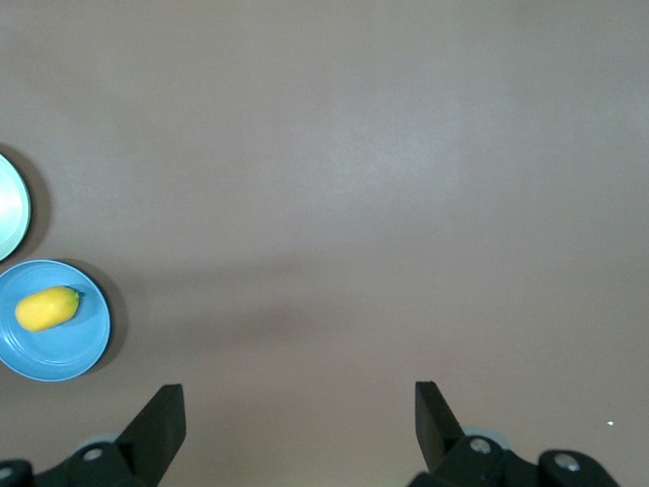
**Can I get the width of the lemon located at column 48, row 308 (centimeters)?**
5.3 cm

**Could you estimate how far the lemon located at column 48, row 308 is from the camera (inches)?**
22.6 in

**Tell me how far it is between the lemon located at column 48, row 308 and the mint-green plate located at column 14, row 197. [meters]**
0.186 m

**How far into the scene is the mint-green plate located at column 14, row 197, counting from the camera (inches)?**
23.8 in

